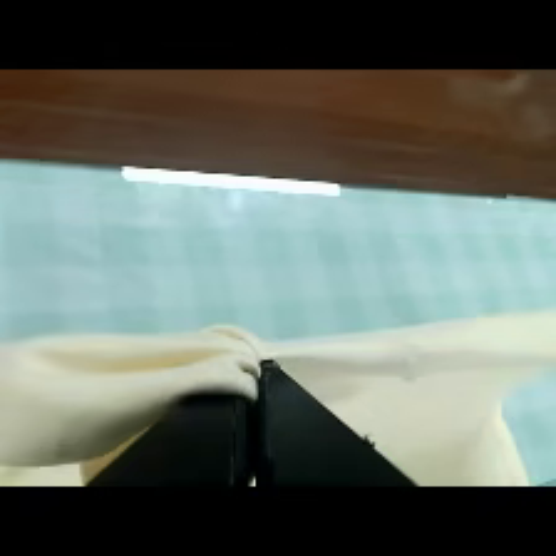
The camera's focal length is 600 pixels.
The range from the camera to pixel (413, 291) is 25.9 inches.
The range from the camera to pixel (274, 189) is 24.5 inches.
The range from the camera to pixel (299, 197) is 24.9 inches.
The range from the camera to pixel (318, 259) is 24.1 inches.
The range from the camera to pixel (490, 299) is 28.2 inches.
The range from the camera to pixel (147, 242) is 20.8 inches.
